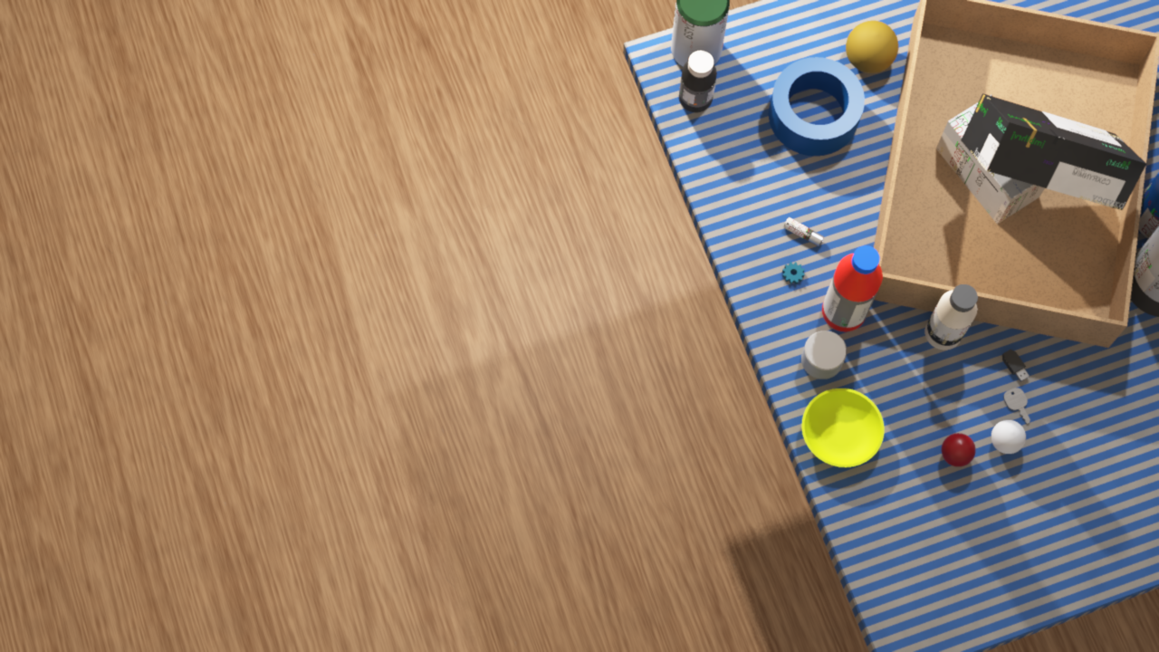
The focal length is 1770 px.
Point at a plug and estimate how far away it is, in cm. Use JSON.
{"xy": [1015, 364], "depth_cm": 213.6}
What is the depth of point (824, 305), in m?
2.148
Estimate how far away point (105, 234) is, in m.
3.017
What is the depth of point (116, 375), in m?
2.930
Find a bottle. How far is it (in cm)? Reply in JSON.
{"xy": [952, 317], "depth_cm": 206.6}
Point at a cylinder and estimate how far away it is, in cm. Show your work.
Pixel: (823, 354)
Edge pixels: (813, 376), (834, 333)
Span in pixels = sqrt((834 - 813)**2 + (376 - 333)**2) = 48 px
Real span ~ 5.8 cm
Distance from the camera = focal length * real span / span in pixels = 1770 * 5.8 / 48 = 213.9 cm
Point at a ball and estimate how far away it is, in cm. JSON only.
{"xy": [1008, 436], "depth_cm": 207.4}
